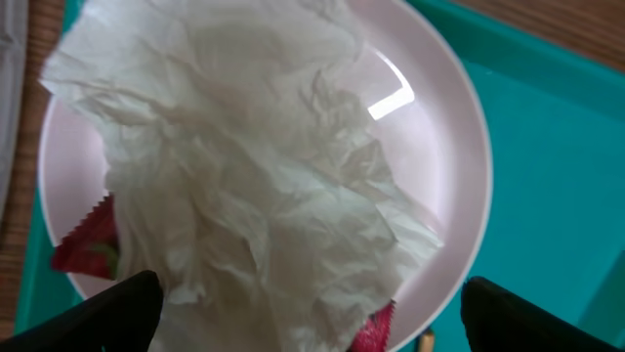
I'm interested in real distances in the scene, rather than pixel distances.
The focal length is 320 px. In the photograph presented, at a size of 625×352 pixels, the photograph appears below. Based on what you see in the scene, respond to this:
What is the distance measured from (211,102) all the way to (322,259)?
0.250 feet

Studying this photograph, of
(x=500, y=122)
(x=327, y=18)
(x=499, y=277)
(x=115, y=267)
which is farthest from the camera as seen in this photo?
(x=499, y=277)

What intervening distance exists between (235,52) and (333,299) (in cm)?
10.6

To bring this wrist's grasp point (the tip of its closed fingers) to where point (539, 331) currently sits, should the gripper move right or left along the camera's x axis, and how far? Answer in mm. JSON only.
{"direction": "right", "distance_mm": 48}

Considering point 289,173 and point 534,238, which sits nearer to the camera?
point 289,173

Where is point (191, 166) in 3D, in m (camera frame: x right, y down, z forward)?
(-0.047, -0.004, 0.122)

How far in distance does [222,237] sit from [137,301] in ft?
0.134

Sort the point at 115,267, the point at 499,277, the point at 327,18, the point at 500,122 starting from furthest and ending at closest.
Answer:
1. the point at 499,277
2. the point at 500,122
3. the point at 327,18
4. the point at 115,267

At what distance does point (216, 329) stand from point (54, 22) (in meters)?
0.145

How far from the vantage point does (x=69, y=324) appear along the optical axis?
0.062 m

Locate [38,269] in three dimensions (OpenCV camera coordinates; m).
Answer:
(-0.129, 0.043, 0.147)

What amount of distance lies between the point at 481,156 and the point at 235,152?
0.338 feet

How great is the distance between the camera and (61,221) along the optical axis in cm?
13.2

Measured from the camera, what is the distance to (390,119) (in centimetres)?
14.9

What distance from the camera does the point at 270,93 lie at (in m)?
0.132

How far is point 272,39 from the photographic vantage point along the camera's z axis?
0.426 ft

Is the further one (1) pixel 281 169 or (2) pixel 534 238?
(2) pixel 534 238

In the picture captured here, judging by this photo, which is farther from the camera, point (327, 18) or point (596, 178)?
point (596, 178)

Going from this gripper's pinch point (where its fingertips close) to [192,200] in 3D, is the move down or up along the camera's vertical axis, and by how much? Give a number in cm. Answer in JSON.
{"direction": "up", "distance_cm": 2.5}

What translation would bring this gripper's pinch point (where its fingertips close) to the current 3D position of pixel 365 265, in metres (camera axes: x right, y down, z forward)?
(0.022, 0.002, 0.034)

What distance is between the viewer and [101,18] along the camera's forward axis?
4.49 inches

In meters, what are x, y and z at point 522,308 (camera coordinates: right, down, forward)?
(0.048, 0.030, 0.072)

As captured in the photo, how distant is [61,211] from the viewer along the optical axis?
5.21 inches

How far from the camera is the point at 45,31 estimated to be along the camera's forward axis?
13.5cm

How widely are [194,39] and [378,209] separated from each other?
0.334ft

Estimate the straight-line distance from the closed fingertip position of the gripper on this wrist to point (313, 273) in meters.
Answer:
0.028

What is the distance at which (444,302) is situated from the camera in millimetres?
149
